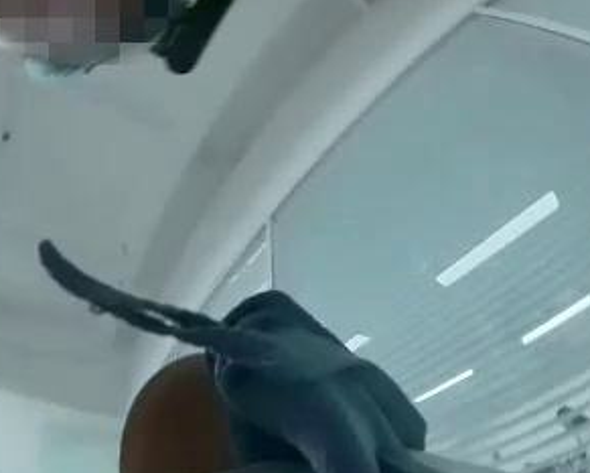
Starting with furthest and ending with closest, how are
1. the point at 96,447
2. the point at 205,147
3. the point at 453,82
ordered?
1. the point at 96,447
2. the point at 205,147
3. the point at 453,82

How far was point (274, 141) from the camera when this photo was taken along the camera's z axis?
1.727m

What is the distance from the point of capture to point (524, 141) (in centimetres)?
47.6

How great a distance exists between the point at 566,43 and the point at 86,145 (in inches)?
99.47

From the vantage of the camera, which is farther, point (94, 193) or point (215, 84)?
point (94, 193)

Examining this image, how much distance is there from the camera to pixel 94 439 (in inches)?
99.95

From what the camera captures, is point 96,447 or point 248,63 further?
point 96,447

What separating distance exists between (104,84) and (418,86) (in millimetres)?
1876

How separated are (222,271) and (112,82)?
1.401 metres

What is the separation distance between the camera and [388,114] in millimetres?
908

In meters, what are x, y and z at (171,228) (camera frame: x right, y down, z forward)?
(-1.005, -0.084, 2.518)

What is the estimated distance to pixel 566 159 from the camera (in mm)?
389

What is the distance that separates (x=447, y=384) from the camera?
1.301 feet

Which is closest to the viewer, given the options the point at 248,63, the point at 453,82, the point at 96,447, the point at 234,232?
the point at 453,82

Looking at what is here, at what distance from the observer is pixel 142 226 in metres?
2.462

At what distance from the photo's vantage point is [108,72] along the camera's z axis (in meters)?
1.748

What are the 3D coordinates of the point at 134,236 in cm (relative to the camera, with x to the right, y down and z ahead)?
(-132.8, -3.2, 251.5)

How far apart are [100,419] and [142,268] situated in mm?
1726

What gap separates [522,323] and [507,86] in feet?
1.763

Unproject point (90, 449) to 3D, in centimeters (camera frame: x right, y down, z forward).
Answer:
(-218.4, 198.5, 243.8)

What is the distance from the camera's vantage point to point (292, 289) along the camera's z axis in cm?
90.2

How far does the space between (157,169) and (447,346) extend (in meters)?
2.235

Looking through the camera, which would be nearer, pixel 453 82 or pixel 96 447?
pixel 453 82
